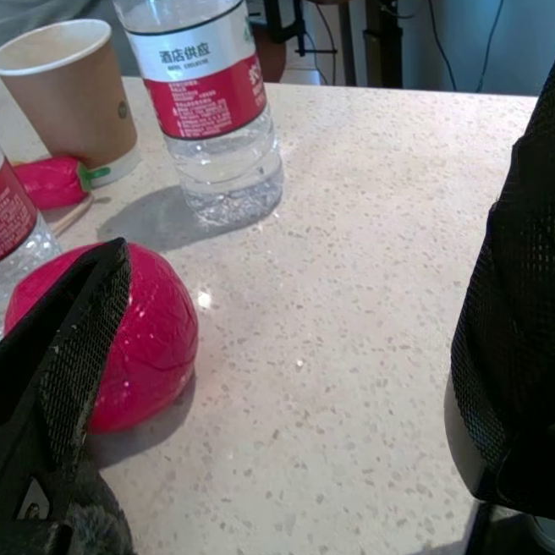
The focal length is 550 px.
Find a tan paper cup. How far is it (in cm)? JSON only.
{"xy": [65, 92], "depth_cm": 34.6}
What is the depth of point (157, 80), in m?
0.280
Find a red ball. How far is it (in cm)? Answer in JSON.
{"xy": [150, 348], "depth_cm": 21.1}
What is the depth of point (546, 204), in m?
0.084
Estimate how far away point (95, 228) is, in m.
0.362
